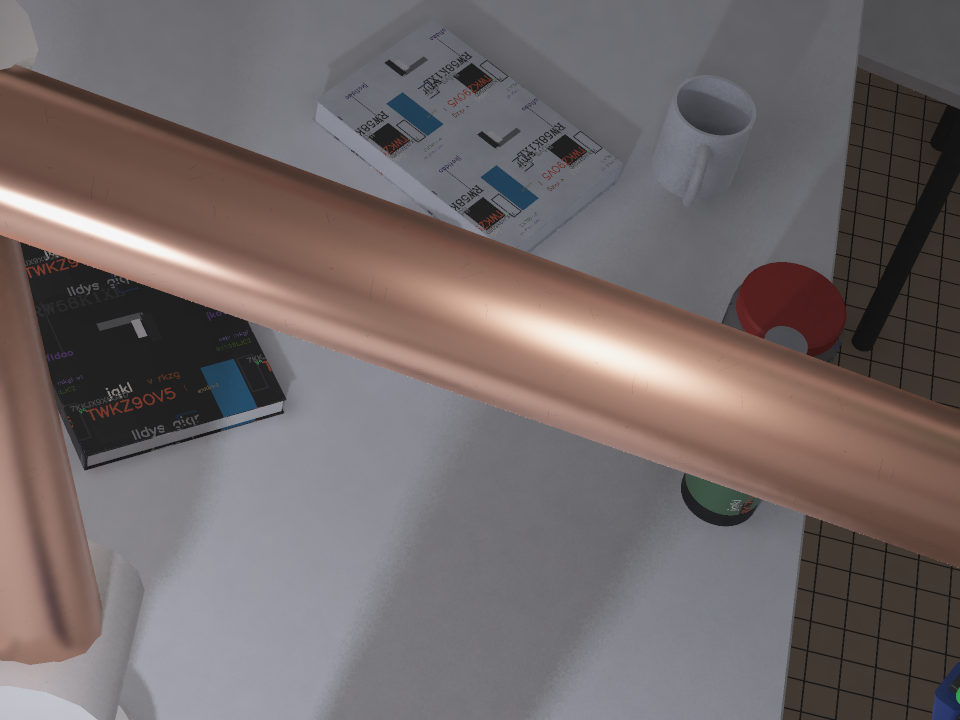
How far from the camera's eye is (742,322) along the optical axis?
1685 millimetres

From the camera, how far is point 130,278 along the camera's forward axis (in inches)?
40.06

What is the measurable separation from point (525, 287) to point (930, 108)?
2.210 m

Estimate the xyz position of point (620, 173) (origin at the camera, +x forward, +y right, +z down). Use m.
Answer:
(1.879, 0.113, -0.151)

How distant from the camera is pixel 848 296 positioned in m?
2.922

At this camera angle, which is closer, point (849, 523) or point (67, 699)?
point (849, 523)

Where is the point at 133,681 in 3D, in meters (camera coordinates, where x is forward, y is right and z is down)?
(1.536, -0.229, 0.212)

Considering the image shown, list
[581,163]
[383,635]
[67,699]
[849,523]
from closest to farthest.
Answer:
[849,523], [67,699], [383,635], [581,163]

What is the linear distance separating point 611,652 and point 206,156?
0.702 metres

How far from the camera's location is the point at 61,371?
5.423 feet

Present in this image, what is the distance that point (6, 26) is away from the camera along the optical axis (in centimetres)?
100.0

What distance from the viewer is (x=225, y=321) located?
5.587ft

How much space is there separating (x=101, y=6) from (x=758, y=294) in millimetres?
600

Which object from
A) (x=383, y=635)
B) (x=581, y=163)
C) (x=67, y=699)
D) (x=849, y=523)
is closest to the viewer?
(x=849, y=523)

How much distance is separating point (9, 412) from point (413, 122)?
770mm

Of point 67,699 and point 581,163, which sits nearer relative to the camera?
point 67,699

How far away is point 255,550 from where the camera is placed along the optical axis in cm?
161.2

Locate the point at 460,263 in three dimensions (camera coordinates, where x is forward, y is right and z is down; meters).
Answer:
(1.032, -0.009, -0.043)

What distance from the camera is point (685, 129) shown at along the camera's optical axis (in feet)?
5.979

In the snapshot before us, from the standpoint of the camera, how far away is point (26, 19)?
1014 millimetres

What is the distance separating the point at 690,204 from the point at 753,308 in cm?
17.2

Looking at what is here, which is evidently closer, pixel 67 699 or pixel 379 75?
pixel 67 699

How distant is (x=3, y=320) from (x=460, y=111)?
82.8 centimetres
